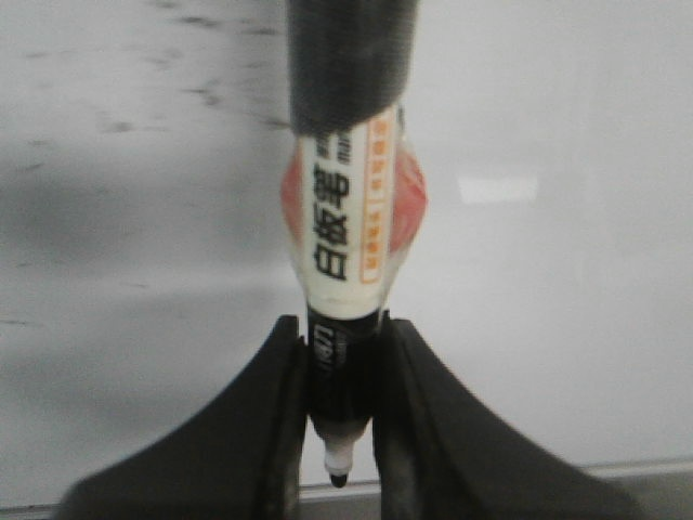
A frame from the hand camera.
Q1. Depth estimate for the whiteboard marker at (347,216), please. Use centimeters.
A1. Around 8.3 cm

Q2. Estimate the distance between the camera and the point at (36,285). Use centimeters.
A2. Around 16.9 cm

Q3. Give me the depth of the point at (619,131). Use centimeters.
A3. Around 14.6 cm

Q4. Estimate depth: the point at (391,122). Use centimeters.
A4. Around 7.7 cm

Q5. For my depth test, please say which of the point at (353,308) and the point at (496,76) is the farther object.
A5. The point at (496,76)

